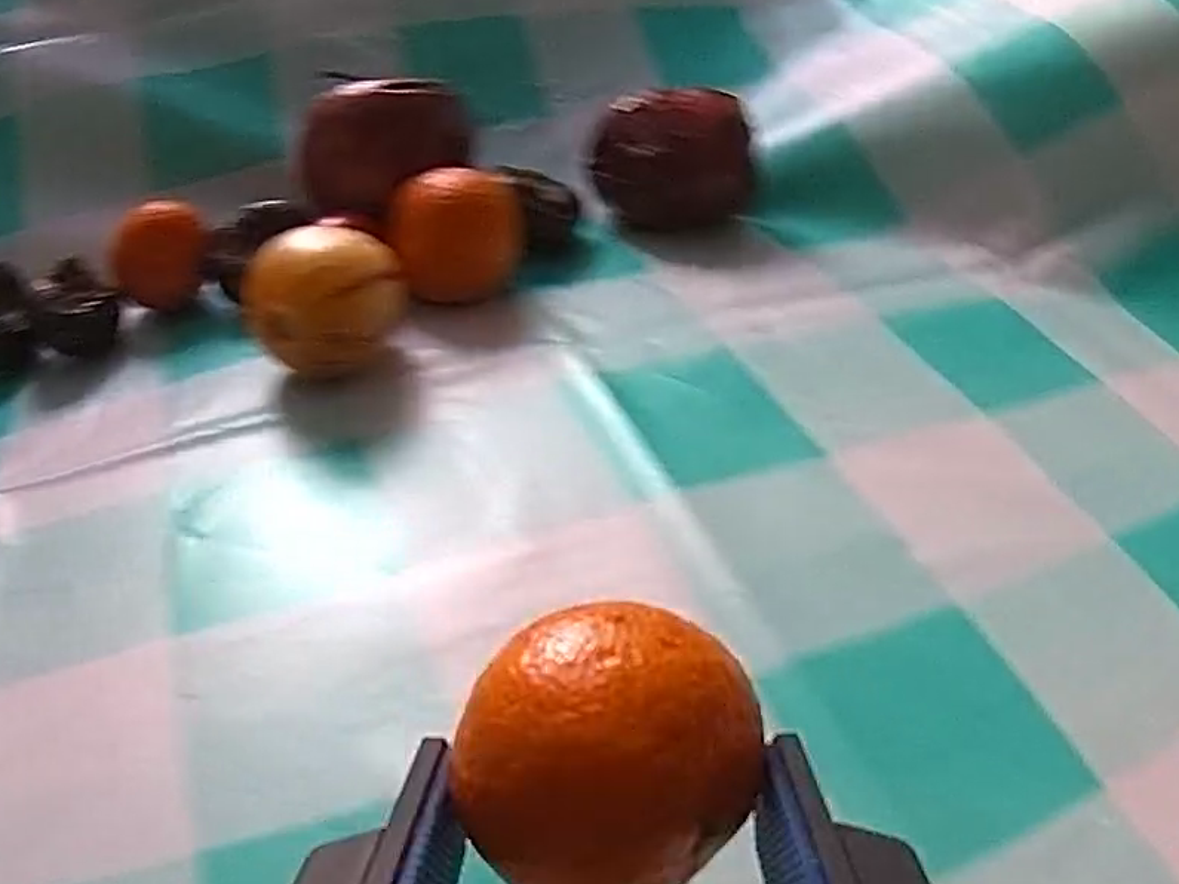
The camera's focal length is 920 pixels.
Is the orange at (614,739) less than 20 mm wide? No.
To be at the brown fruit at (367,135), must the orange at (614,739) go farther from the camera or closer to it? Farther.
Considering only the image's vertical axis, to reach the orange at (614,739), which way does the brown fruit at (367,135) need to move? Down.
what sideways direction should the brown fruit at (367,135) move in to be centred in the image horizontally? Right.
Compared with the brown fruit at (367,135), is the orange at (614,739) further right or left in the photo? Right.
